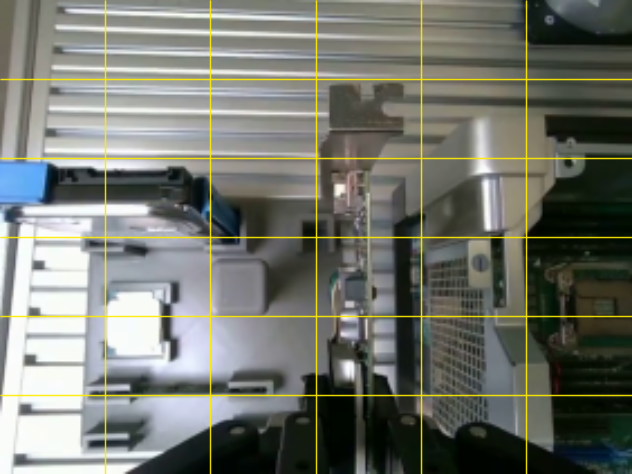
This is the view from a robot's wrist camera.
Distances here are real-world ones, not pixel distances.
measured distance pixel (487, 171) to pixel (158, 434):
31.7 centimeters
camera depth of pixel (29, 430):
32.2 centimeters
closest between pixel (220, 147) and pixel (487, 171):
pixel (487, 171)
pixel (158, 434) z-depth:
31.9 centimeters
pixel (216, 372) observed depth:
32.7 centimeters
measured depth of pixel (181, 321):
33.0 centimeters
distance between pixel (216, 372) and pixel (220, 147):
20.0 centimeters
